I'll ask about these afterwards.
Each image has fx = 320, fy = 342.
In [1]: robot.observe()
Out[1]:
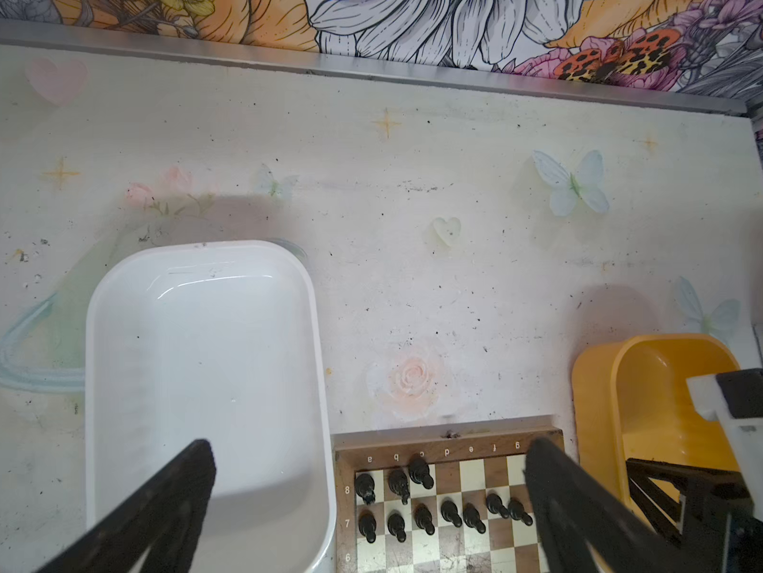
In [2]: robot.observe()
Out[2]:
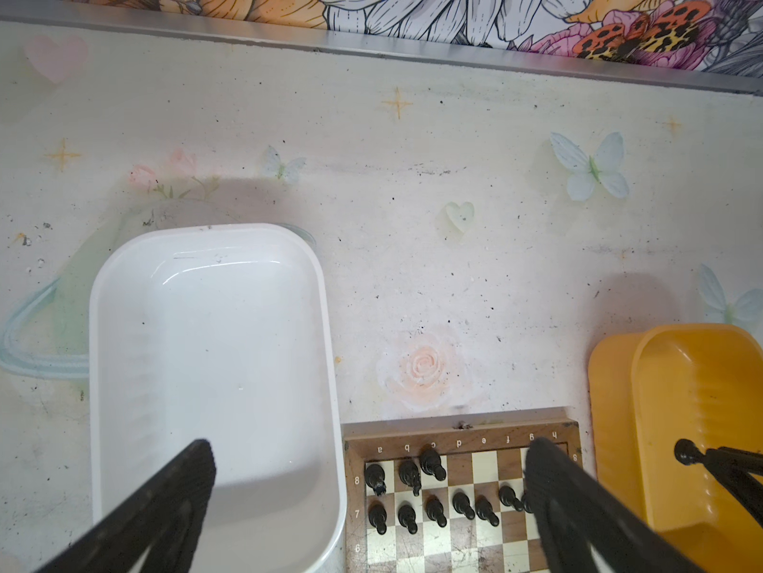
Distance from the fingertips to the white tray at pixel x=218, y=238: 22.0 centimetres.
